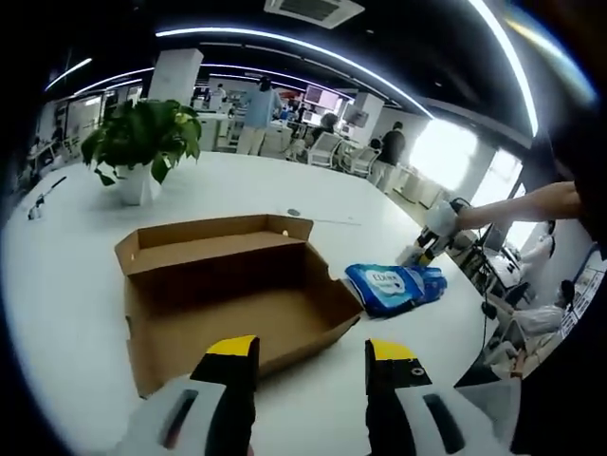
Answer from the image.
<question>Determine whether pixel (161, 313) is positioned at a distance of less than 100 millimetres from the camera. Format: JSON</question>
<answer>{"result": false}</answer>
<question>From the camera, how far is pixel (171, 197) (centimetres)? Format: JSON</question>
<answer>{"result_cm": 45.3}</answer>
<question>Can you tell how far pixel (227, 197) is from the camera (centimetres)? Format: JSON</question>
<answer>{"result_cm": 54.0}</answer>
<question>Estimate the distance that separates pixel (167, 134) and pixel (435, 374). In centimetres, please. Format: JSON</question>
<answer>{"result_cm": 80.5}</answer>
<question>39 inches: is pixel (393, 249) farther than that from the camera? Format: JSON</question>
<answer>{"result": false}</answer>
